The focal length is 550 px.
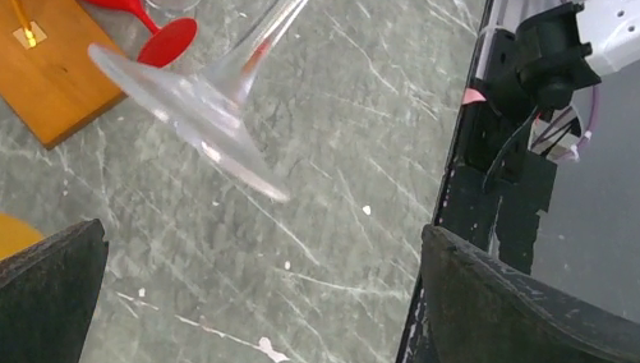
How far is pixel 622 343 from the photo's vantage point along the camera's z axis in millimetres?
76

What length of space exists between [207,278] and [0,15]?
0.337m

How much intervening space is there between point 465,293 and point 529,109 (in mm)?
561

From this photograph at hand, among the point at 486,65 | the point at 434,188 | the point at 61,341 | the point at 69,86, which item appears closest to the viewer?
the point at 61,341

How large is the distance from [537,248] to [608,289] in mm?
96

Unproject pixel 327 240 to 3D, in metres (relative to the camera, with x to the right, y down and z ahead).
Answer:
(0.007, 0.061, 0.575)

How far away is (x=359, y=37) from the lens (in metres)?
0.664

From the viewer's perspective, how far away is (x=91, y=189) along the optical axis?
524 mm

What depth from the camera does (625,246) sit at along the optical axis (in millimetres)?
671

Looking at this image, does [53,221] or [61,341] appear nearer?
[61,341]

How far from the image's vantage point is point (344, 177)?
60.2 centimetres

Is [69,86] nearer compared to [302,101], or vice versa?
[69,86]

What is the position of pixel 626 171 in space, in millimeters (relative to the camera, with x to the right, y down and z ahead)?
(378, -12, 706)

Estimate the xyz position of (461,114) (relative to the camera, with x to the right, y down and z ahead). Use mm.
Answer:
(168, -80, 668)

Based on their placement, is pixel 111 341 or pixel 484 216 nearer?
pixel 111 341

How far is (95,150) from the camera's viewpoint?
537 mm

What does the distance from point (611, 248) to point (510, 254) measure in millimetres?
136

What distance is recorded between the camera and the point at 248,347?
521mm

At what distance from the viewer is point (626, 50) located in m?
0.524

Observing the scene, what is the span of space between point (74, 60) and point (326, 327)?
0.367 metres

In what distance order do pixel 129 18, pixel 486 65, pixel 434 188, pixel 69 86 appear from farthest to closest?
pixel 486 65, pixel 434 188, pixel 129 18, pixel 69 86

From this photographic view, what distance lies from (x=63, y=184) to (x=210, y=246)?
154 mm

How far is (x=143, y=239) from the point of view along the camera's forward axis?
524 millimetres
